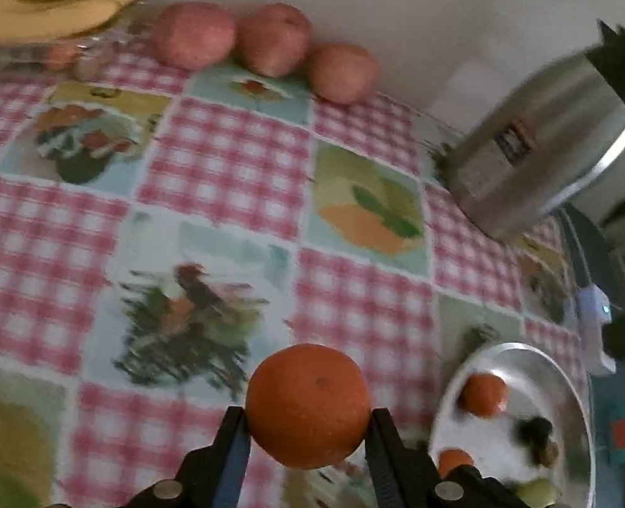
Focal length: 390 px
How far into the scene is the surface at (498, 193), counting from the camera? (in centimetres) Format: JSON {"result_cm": 34.8}
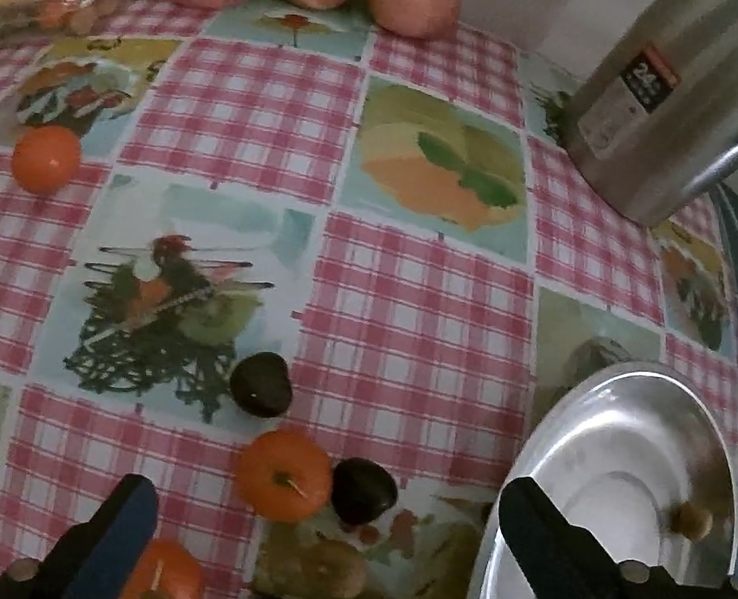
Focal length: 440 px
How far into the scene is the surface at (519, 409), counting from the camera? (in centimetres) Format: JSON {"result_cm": 21.0}
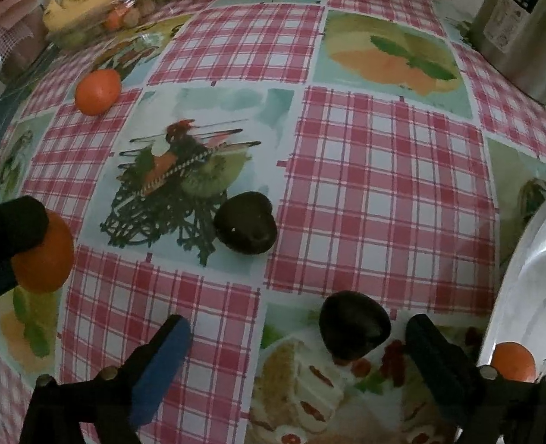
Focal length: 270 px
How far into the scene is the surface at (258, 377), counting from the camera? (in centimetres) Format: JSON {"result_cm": 10.2}
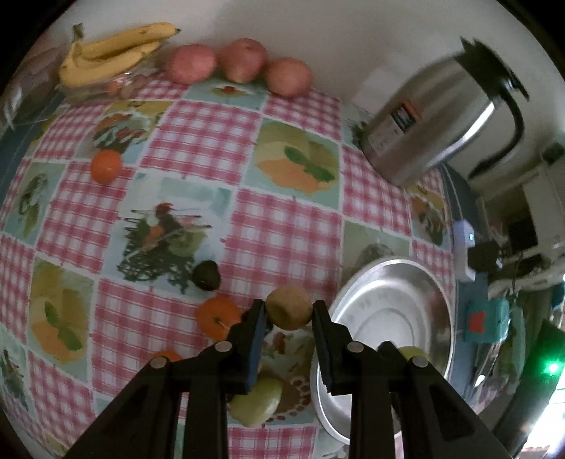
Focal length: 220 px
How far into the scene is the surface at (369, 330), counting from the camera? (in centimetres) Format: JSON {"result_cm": 22.3}
